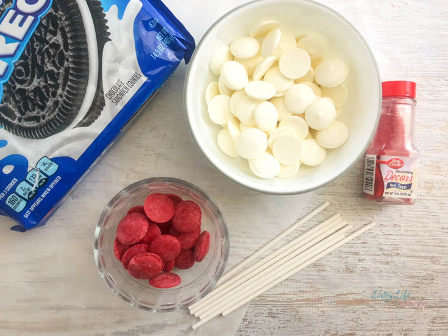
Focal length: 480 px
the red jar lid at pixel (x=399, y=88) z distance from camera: 402 millimeters
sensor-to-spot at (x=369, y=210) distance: 455 millimeters
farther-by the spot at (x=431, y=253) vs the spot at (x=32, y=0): 76 millimeters
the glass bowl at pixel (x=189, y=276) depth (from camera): 423 millimeters
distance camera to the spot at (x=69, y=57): 392 millimeters
